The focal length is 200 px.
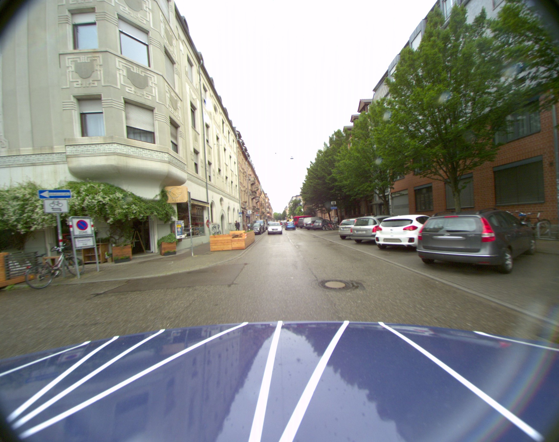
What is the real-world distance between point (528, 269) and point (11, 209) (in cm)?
1758

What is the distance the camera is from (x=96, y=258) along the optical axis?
29.3ft

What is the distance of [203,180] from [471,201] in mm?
20373

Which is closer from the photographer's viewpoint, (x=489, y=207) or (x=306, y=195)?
(x=489, y=207)

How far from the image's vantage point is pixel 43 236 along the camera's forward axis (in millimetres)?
9037

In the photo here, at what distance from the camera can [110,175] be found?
8428 mm

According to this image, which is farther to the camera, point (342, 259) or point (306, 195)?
point (306, 195)

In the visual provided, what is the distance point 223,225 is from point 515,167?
23.2 m

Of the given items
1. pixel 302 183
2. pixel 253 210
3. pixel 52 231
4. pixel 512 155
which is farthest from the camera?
pixel 253 210

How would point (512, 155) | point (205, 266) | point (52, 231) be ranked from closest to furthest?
point (205, 266), point (52, 231), point (512, 155)

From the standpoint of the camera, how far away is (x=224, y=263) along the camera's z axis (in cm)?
808

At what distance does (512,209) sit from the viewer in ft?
38.2

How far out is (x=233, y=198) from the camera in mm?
27457

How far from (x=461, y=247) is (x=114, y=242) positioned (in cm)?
1289

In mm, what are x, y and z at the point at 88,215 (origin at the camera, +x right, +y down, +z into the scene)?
(-7602, -312, 7774)

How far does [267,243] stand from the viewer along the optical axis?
14.6 metres

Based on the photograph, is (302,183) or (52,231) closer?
(52,231)

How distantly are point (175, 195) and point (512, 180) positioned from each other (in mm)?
19313

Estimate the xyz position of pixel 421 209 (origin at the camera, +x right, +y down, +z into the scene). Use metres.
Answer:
(13.93, -1.38, 19.43)

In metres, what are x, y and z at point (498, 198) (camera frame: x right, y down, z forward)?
(13.78, -1.57, 12.44)

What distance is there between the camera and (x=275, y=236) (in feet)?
74.0

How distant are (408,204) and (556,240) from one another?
14929 millimetres

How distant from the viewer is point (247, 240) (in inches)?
480
